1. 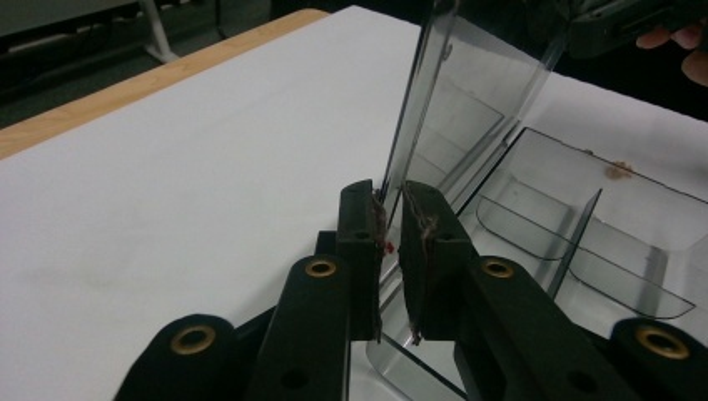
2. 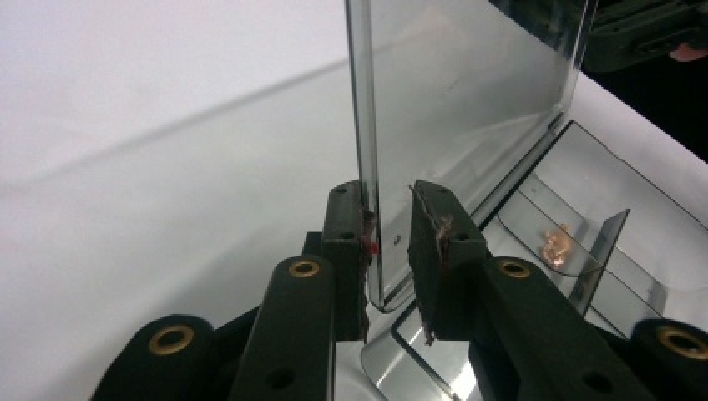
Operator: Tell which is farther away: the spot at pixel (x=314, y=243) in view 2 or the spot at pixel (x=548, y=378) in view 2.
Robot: the spot at pixel (x=314, y=243) in view 2
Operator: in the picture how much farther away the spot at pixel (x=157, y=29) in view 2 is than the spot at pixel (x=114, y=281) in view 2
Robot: about 80 millimetres
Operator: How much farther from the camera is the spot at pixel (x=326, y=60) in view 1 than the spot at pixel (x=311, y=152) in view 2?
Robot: 196 millimetres
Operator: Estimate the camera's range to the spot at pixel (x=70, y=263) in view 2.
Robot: about 133 millimetres
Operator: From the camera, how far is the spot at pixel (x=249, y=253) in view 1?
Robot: about 222 millimetres
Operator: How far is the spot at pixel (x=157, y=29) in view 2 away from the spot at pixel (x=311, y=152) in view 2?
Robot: about 122 millimetres
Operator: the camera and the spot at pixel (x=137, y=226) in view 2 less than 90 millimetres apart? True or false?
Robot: false
